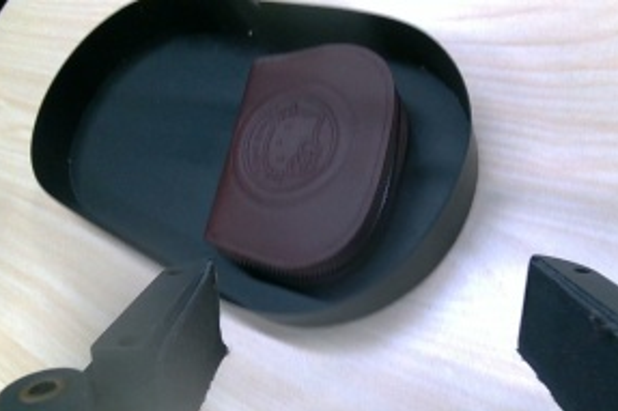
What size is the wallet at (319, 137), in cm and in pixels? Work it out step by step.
Actual size ≈ 11.5 cm
Opposite edges: (280, 281), (346, 44)
Size in pixels = sqrt((346 - 280)^2 + (281 - 44)^2) = 246 px
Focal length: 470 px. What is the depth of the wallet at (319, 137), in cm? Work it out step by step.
Depth = focal length * actual size / size in pixels = 470 * 11.5 / 246 = 22.0 cm
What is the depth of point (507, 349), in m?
0.179
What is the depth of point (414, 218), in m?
0.209
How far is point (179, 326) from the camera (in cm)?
7.7
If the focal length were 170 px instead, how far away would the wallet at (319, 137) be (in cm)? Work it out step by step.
Depth = focal length * actual size / size in pixels = 170 * 11.5 / 246 = 7.9 cm
